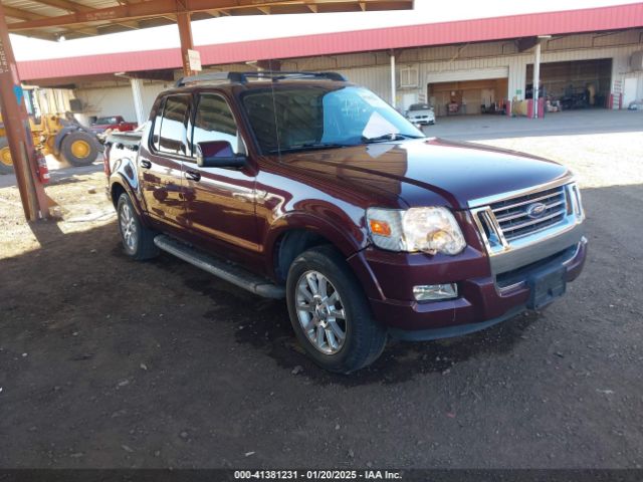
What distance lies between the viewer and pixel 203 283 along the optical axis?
5336 mm

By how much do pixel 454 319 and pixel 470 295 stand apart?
165mm

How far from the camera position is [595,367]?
10.9ft

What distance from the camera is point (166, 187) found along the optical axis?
495 cm

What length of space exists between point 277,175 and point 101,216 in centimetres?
638

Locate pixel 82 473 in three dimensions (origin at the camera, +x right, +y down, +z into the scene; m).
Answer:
(-1.23, 1.20, 2.62)

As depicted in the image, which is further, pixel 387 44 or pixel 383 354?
pixel 387 44

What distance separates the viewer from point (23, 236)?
305 inches

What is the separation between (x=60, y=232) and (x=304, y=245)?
5750mm

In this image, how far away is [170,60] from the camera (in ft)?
98.3

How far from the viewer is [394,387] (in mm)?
3250

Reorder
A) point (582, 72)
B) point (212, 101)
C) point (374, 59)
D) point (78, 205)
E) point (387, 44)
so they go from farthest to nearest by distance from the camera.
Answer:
1. point (582, 72)
2. point (374, 59)
3. point (387, 44)
4. point (78, 205)
5. point (212, 101)

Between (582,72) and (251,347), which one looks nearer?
(251,347)

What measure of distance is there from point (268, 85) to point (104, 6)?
31.1 feet

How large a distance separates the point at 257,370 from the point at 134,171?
3.15 metres

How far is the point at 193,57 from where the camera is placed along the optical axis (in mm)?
10594

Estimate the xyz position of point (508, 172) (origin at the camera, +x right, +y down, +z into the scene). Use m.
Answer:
(1.19, -0.44, 3.24)

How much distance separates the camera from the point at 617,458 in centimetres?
251

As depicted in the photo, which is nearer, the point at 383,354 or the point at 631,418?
the point at 631,418

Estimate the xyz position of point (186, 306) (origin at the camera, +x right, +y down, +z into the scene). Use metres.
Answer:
(-1.26, 0.61, 4.75)

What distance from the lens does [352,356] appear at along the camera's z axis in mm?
3184

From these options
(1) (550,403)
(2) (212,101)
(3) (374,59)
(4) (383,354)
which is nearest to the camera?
(1) (550,403)

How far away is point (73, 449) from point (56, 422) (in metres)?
0.34
